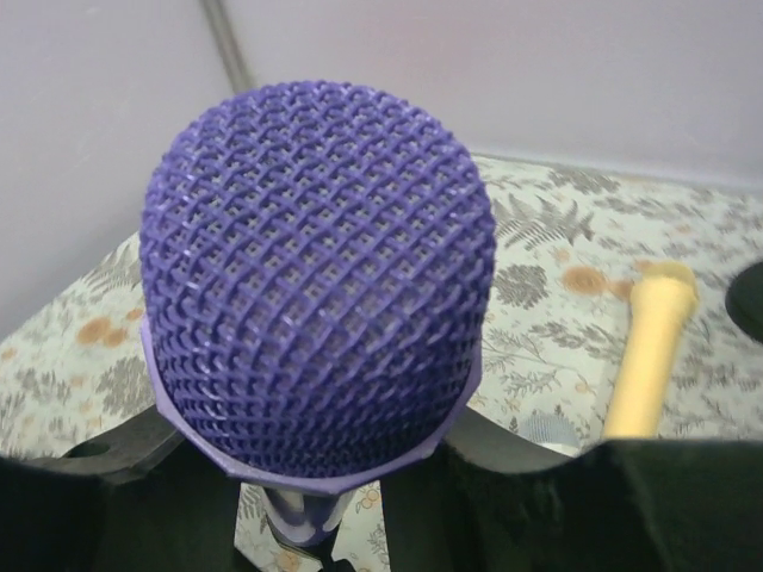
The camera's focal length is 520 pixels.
(1) Would the purple microphone at column 317, row 223 go between two walls 30 mm apart? Return a boolean.
Solution: false
(2) What's the distance from my viewpoint to the purple microphone at column 317, row 223? In mm, please. No need to be exact. Just the number.
Solution: 65
